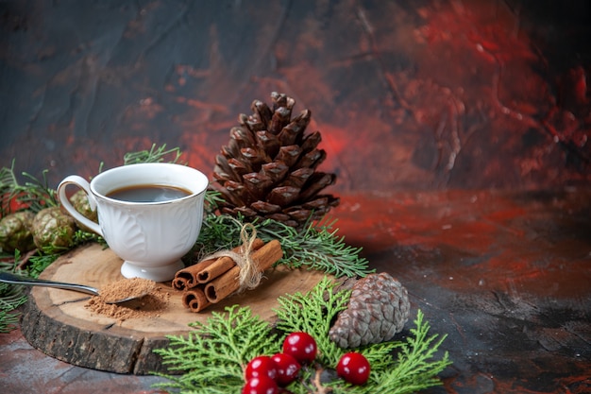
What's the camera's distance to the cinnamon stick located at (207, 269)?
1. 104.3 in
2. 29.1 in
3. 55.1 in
2
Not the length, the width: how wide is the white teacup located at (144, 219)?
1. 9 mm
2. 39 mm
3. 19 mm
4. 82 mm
4
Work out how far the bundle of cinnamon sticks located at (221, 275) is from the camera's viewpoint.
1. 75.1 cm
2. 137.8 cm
1
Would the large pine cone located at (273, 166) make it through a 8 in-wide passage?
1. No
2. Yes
2
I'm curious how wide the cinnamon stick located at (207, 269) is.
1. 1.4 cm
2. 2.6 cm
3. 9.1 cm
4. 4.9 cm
1
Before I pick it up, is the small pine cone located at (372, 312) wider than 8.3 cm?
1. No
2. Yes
1
